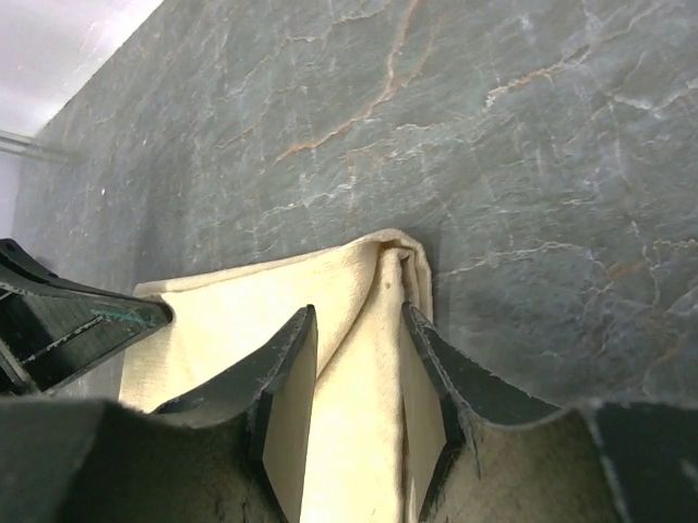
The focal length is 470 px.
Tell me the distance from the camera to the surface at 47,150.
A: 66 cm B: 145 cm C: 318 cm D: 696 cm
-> A
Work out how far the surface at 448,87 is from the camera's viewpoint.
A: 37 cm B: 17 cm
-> B
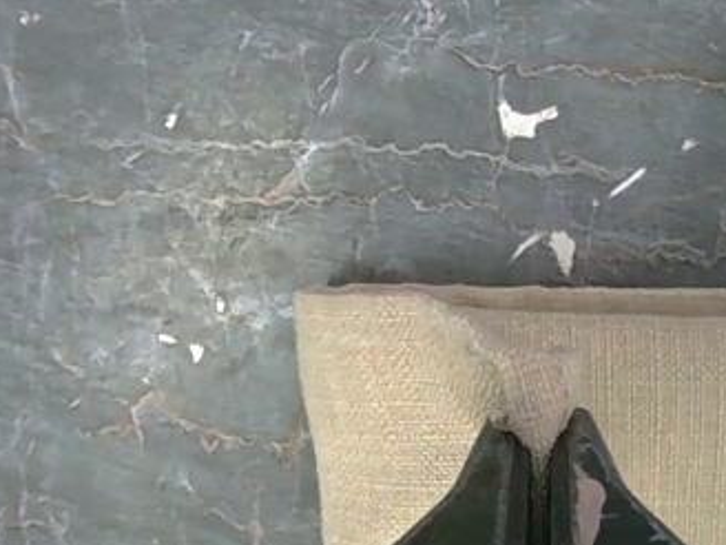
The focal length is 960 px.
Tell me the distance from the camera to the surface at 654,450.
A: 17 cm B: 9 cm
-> A
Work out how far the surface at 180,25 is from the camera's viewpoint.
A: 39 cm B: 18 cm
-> B
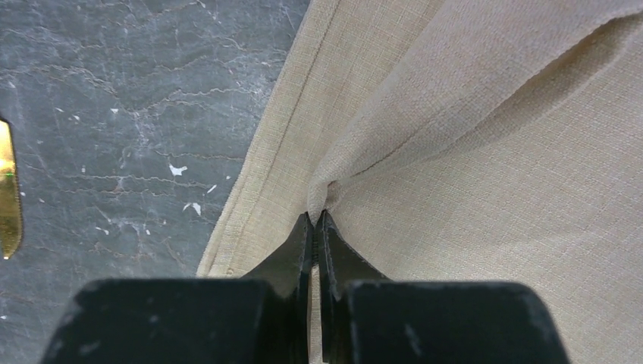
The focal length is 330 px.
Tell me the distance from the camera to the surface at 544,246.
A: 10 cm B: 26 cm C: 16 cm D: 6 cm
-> C
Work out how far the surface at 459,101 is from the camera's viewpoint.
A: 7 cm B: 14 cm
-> B
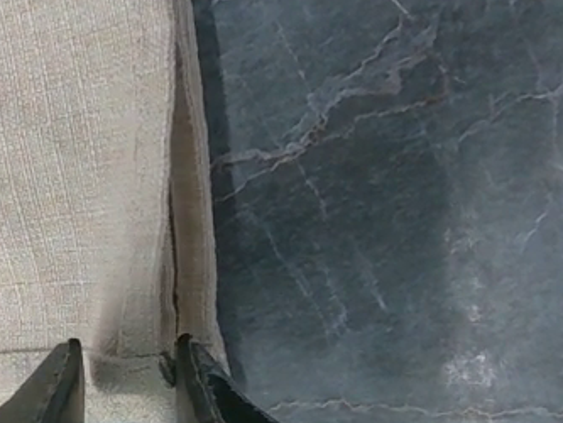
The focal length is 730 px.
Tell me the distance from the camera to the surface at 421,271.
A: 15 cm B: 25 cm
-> A
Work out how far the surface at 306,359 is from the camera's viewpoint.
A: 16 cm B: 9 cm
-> A
